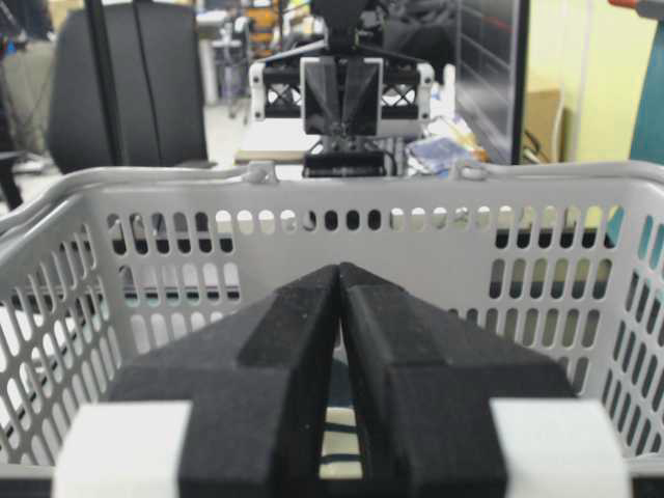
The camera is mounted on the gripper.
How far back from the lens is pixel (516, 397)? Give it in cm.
8.1 centimetres
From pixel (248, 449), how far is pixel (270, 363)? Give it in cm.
1.7 centimetres
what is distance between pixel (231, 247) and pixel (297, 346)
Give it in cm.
31.4 centimetres
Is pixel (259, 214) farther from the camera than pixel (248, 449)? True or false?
true
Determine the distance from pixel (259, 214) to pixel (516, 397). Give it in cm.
34.4 centimetres
